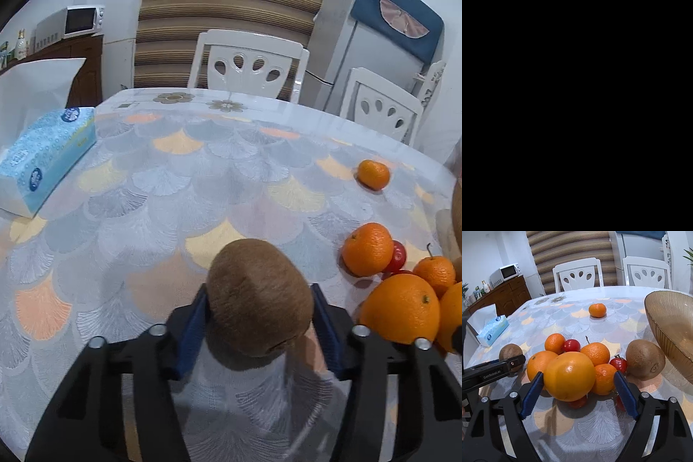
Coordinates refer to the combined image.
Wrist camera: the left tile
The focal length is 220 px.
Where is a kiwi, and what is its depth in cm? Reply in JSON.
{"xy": [258, 298], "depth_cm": 8.2}
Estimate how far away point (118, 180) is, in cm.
16.7
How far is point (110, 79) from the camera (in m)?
1.112
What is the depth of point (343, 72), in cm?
81.6
